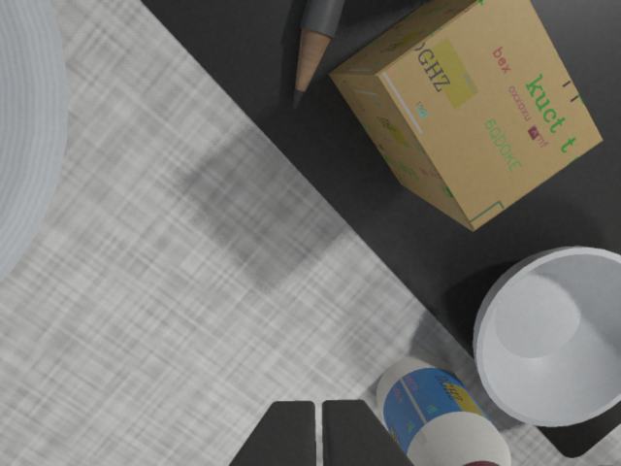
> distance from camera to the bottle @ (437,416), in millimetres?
258
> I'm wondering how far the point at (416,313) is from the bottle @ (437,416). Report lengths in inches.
2.4
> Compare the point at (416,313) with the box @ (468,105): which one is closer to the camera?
box @ (468,105)
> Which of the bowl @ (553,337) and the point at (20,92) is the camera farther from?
bowl @ (553,337)
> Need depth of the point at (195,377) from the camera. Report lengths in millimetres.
297
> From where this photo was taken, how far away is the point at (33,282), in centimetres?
27.4
